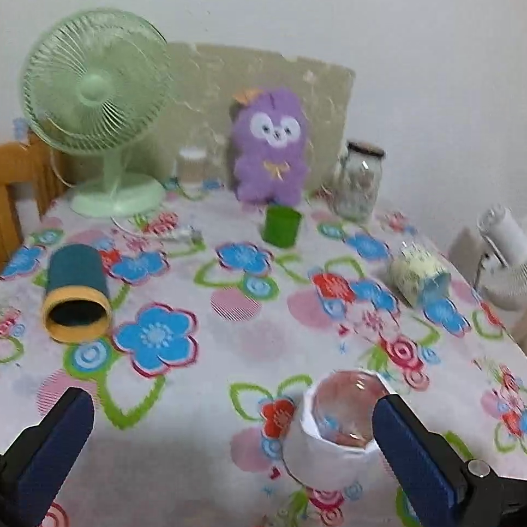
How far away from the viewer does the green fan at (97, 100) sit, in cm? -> Around 34.9 centimetres
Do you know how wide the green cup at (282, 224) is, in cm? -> Around 4.9 centimetres
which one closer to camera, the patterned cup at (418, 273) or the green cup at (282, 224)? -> The patterned cup
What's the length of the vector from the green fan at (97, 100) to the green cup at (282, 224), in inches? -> Around 11.8 inches
